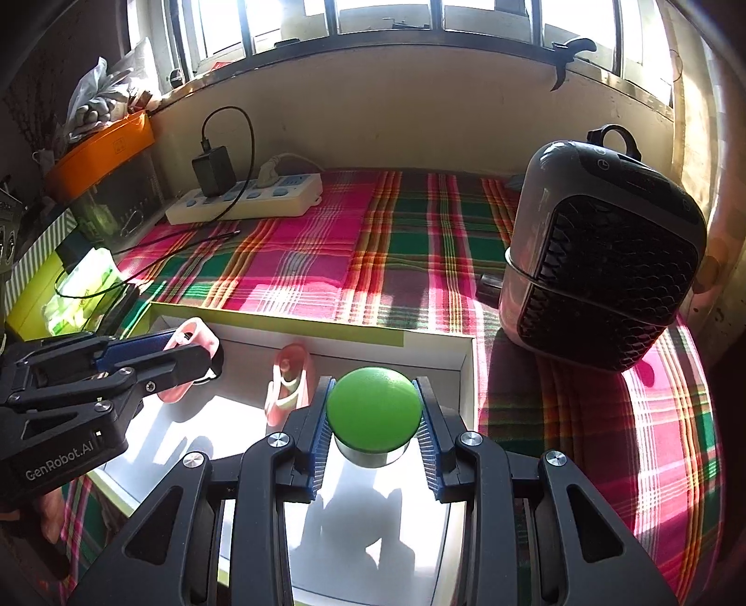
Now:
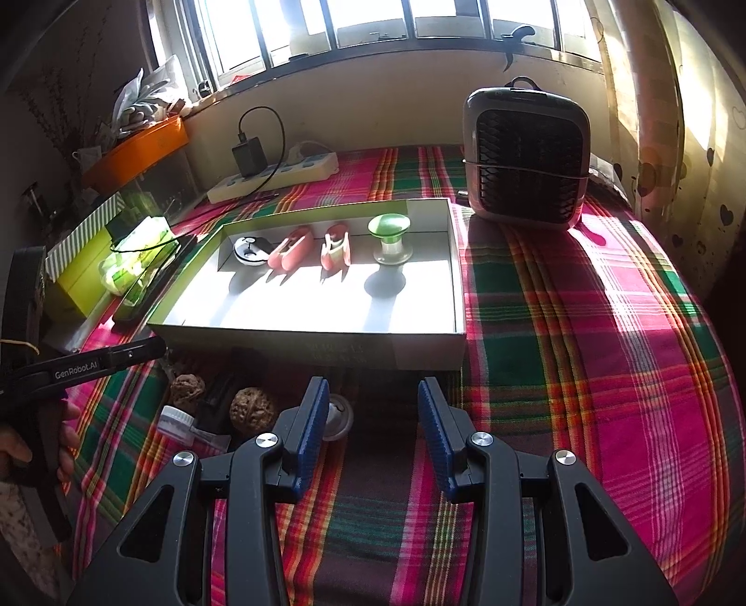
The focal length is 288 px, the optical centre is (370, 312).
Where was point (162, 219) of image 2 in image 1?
[107, 253]
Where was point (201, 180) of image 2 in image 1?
[169, 185]
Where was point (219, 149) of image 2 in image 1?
[187, 152]
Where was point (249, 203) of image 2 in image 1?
[205, 239]
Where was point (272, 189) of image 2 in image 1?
[236, 219]
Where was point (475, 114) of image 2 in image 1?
[554, 196]
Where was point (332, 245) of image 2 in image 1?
[283, 387]
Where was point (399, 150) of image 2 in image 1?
[403, 176]
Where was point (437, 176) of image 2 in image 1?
[451, 233]
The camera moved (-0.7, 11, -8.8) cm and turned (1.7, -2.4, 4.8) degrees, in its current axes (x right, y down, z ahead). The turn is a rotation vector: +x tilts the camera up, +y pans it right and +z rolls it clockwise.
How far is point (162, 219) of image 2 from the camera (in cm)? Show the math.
In image 1: (107, 253)
Lens distortion: too large to triangulate
Estimated depth ≈ 35.9 cm
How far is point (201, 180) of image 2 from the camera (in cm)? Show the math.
In image 1: (169, 185)
Lens distortion: too large to triangulate
Estimated depth ≈ 55.9 cm
